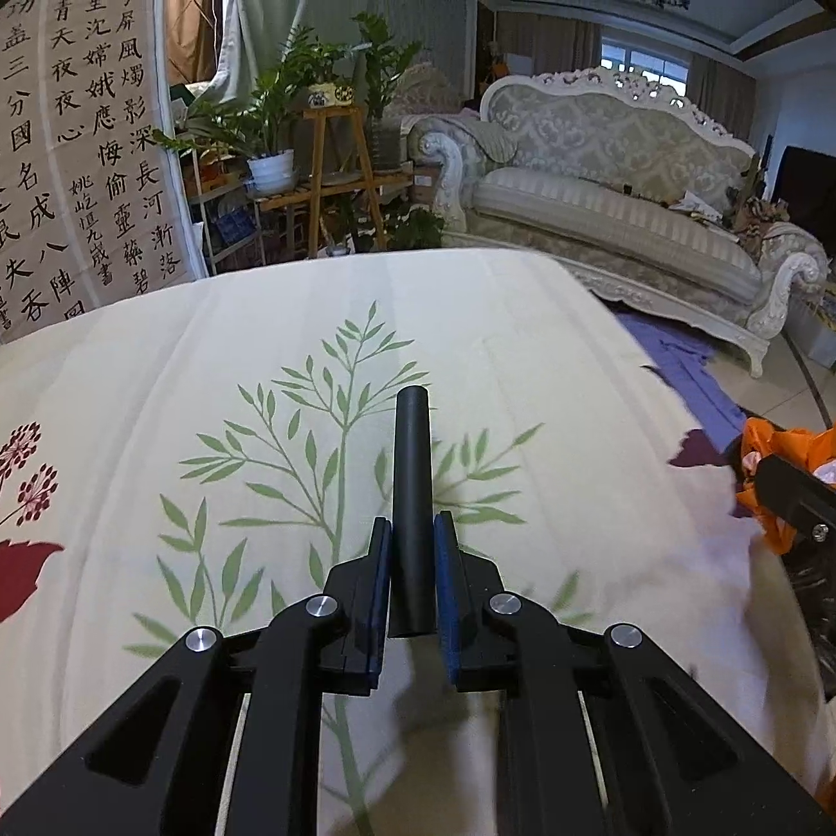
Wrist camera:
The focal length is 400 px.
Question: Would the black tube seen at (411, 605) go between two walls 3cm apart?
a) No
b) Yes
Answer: b)

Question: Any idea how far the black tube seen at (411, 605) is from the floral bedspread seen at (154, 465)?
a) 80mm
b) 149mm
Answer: b)

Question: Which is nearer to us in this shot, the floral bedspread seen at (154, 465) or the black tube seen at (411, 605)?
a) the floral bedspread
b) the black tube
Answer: b)

